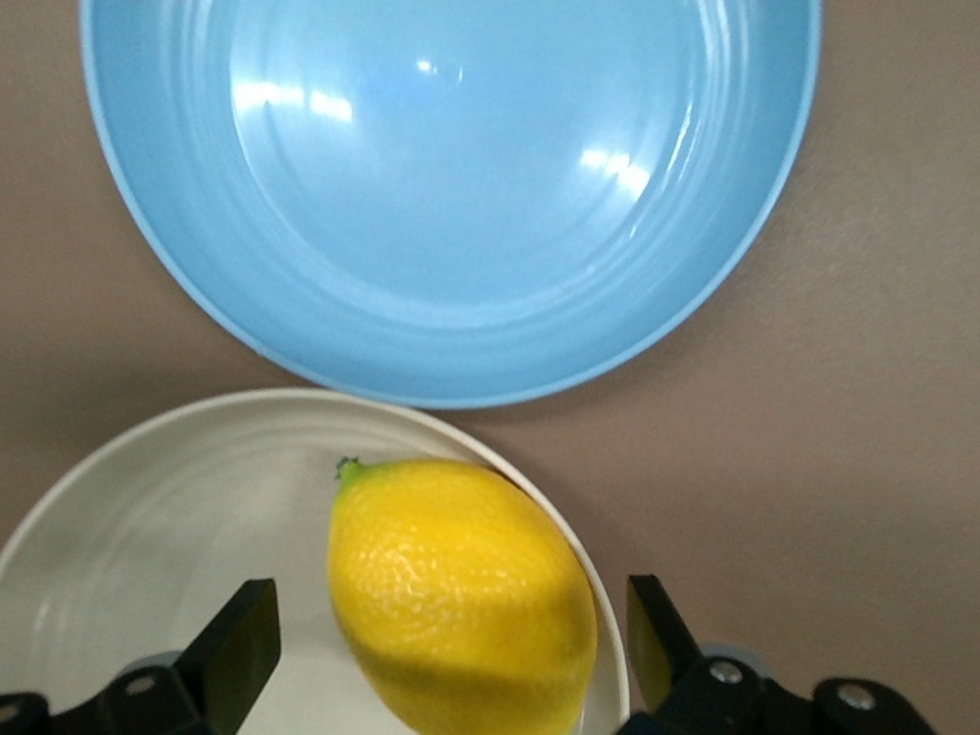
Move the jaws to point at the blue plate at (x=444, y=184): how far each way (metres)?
0.004 left; 0.114 up

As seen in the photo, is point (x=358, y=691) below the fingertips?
yep

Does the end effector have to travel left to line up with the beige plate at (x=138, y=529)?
yep

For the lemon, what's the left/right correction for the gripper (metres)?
0.003 right

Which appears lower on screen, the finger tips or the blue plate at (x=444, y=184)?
the finger tips

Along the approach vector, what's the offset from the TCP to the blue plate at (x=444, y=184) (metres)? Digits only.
0.034

